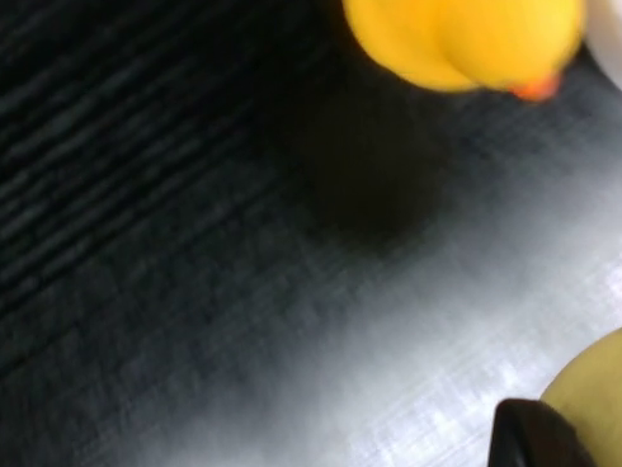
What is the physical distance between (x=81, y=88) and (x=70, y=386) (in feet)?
0.241

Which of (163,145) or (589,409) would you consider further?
(163,145)

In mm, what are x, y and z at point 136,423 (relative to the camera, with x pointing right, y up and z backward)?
(-45, -49, -195)

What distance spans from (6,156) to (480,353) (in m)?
0.131

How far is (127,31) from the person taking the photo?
0.181 meters

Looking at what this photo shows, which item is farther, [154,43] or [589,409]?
[154,43]

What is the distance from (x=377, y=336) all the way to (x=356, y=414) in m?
0.022

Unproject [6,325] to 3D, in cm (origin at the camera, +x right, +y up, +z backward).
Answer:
(-7.4, -2.2, -18.6)

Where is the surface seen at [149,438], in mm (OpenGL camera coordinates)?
(-42, -53, -196)

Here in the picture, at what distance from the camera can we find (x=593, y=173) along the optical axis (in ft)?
0.681

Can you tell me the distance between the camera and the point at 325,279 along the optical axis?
0.652ft

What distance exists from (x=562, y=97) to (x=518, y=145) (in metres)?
0.016

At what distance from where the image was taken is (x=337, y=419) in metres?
0.205

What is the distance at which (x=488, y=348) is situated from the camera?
0.210 metres

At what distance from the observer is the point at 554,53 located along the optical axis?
0.533 ft

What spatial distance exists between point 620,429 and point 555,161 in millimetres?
109

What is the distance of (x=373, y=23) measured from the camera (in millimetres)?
176

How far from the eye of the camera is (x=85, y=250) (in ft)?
0.614

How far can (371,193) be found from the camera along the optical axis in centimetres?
19.7

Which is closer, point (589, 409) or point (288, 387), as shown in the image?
point (589, 409)

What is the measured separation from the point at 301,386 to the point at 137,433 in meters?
0.044
